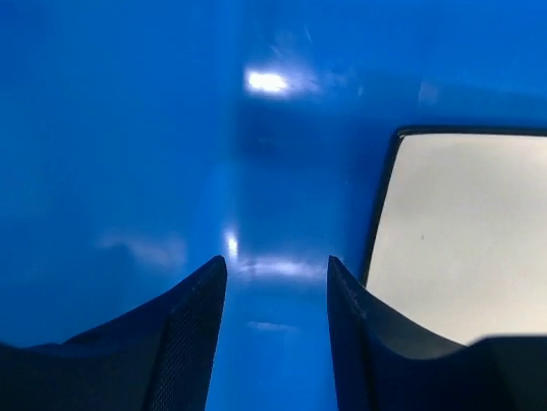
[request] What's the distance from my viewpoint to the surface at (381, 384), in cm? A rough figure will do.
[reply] Maybe 5 centimeters.
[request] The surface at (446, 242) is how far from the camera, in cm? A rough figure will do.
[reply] It's about 18 centimeters away.
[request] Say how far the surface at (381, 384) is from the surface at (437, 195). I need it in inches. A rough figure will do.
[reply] Best guess: 5 inches.
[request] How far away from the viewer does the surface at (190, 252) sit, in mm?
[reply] I'd estimate 204 millimeters.
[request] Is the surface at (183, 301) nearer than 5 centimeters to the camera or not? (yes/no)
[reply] no
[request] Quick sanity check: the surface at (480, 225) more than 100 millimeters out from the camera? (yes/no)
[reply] yes
